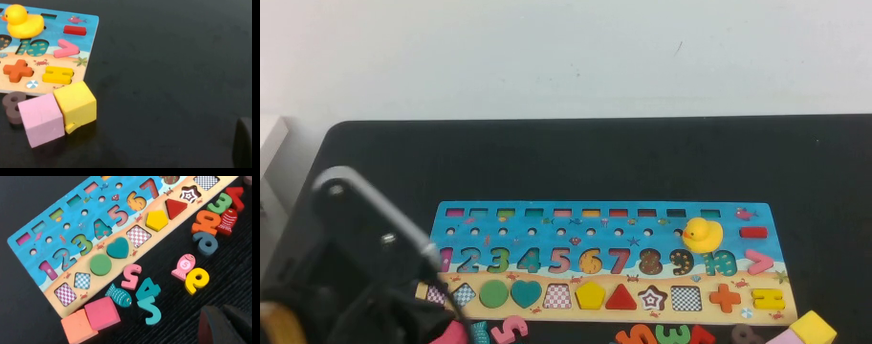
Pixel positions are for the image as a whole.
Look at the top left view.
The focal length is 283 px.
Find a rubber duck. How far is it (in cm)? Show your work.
Pixel: (22, 21)
Endpoints: (14, 37), (27, 13)
Size in the image = √((27 - 14)² + (37 - 13)²) = 27 px
Actual size ≈ 3.7 cm
Distance = focal length × actual size / size in the image = 283 × 3.7 / 27 = 38.8 cm
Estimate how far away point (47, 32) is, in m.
0.42
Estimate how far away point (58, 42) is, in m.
0.40
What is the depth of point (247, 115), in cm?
35.5
